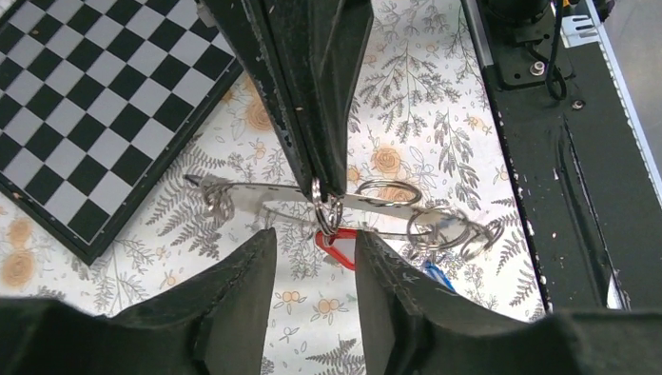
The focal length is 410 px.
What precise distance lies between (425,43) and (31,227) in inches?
18.93

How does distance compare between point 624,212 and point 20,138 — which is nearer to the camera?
point 624,212

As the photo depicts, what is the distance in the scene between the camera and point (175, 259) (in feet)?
1.352

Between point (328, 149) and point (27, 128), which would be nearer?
point (328, 149)

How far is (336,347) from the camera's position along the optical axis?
1.235ft

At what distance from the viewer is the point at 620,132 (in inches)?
16.00

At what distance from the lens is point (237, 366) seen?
0.091 metres

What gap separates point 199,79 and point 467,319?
1.419ft

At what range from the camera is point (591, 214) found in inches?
15.31

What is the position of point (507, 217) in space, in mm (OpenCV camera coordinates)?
(169, 29, 396)

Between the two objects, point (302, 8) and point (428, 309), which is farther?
point (302, 8)

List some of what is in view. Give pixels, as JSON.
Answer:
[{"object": "keyring", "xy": [325, 210]}]

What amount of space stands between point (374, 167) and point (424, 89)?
0.102 meters

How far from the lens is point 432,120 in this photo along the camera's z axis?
0.430 m

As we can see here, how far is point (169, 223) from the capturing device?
0.423 meters

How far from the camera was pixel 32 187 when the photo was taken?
16.77 inches

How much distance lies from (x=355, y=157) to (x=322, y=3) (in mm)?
300

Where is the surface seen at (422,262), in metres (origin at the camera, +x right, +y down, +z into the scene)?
(0.087, 0.071, 0.391)
